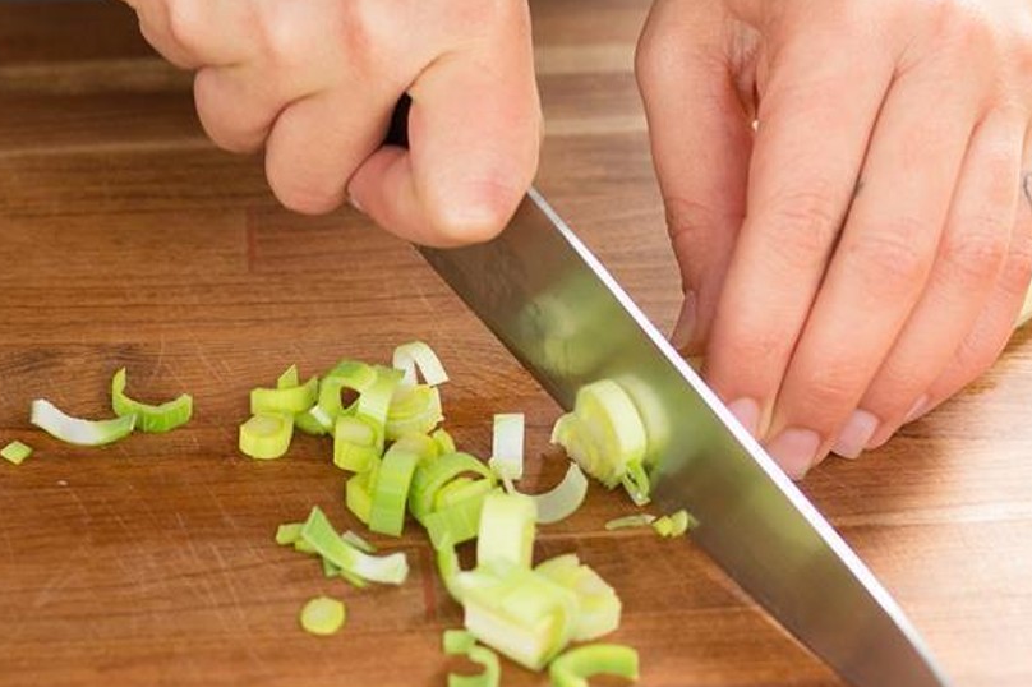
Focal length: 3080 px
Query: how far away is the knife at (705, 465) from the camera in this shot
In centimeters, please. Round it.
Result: About 70 centimeters
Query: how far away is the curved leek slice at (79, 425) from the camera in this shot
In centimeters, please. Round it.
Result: About 73 centimeters
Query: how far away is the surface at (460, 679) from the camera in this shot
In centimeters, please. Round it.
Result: About 66 centimeters
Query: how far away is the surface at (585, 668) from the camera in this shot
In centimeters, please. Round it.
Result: About 67 centimeters
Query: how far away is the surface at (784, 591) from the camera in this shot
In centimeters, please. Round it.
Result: About 68 centimeters
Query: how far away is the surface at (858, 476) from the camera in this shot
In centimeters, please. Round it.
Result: About 72 centimeters
